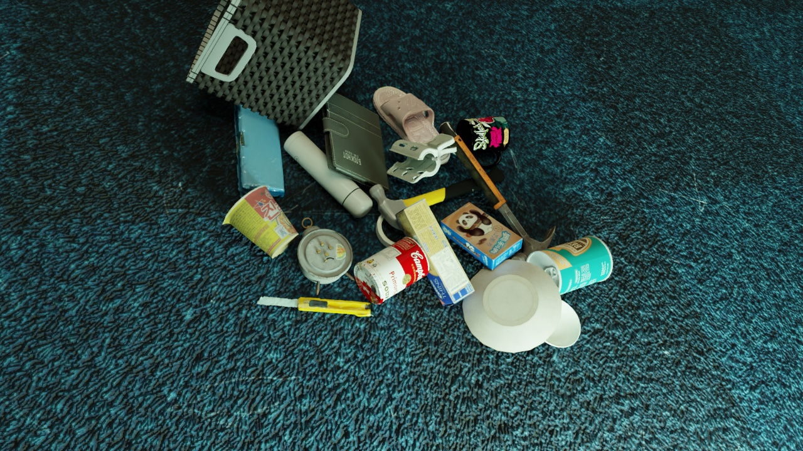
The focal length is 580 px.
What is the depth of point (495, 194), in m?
1.230
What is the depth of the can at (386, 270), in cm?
109.3
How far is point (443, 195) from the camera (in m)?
1.223
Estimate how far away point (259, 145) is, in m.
1.167
